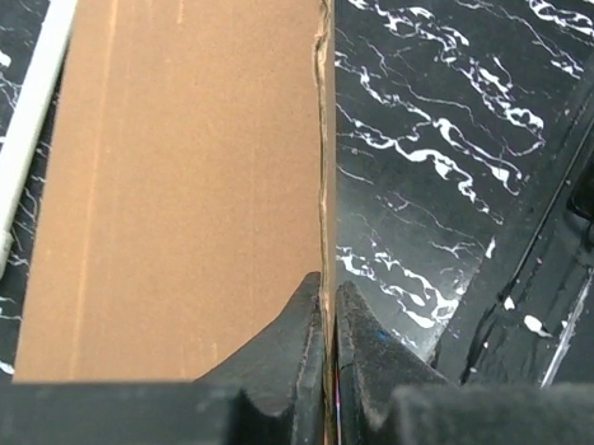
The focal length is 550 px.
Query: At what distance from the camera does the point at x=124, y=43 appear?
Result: The point at x=124, y=43 sits about 231 mm away.
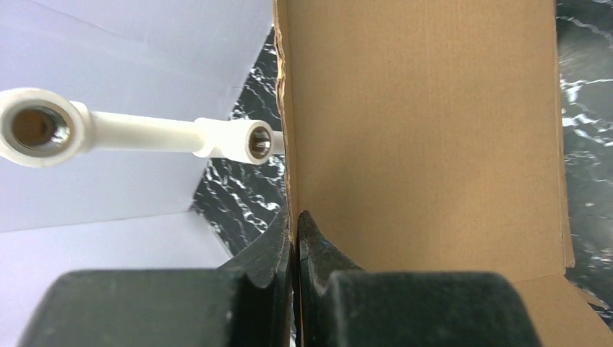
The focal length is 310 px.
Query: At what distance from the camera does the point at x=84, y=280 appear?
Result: The point at x=84, y=280 sits about 33 mm away.
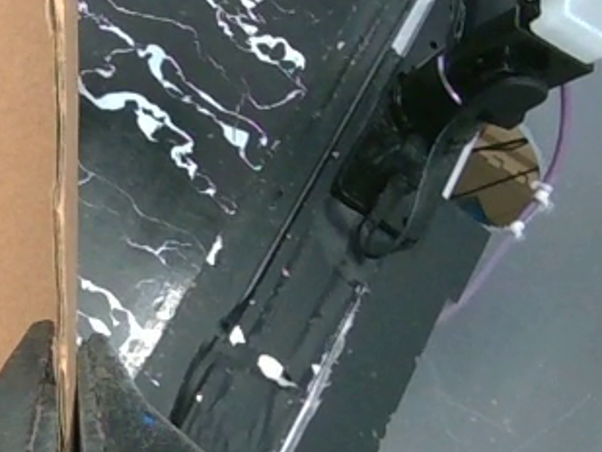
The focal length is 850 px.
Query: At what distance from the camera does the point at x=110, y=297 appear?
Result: The point at x=110, y=297 sits about 504 mm away.
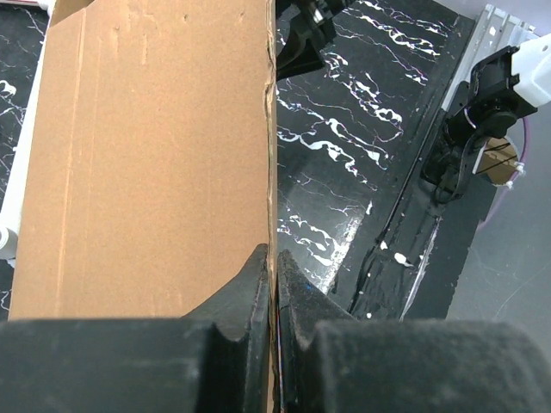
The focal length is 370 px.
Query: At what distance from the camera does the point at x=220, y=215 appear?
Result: The point at x=220, y=215 sits about 166 mm away.
